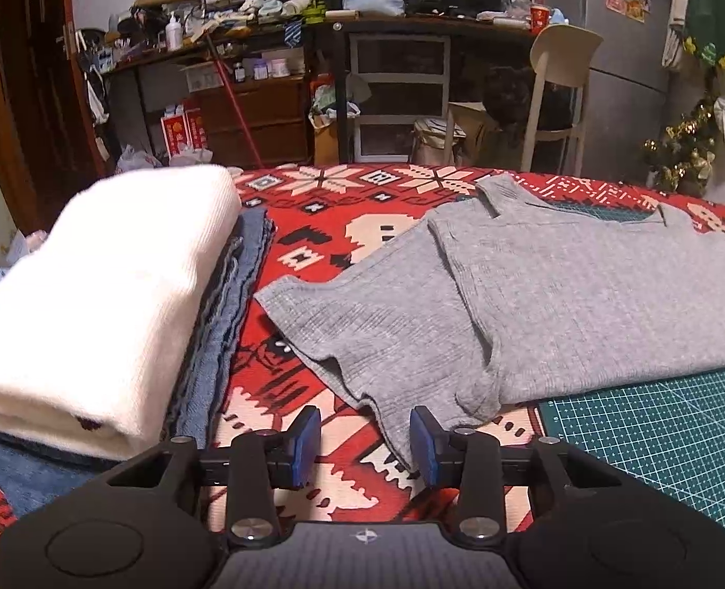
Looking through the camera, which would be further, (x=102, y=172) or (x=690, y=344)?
(x=102, y=172)

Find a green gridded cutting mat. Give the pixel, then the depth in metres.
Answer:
[690, 431], 0.153 metres

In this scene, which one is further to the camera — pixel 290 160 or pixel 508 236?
pixel 290 160

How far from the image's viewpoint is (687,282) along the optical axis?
245 mm

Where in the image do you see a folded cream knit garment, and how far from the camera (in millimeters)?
[94, 306], 145 millimeters

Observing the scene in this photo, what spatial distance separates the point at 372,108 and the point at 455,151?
447 mm

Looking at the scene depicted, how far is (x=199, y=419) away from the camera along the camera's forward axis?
160 millimetres

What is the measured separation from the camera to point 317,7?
1.288 meters

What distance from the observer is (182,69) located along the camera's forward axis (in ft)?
4.436

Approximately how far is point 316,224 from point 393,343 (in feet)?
0.527

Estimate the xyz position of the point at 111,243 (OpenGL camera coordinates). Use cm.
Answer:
(-14.2, 3.2, -18.4)

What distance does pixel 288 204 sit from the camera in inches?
14.48

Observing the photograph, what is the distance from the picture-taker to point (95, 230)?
0.636ft

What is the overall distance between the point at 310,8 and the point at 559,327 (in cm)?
167.3

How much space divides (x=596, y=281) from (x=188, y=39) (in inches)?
70.70

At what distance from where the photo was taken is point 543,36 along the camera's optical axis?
716mm

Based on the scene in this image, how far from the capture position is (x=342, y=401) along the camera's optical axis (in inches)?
7.50

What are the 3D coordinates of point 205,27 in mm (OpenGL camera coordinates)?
(-663, 1153, -1254)

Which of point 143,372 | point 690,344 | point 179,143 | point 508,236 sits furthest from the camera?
point 179,143
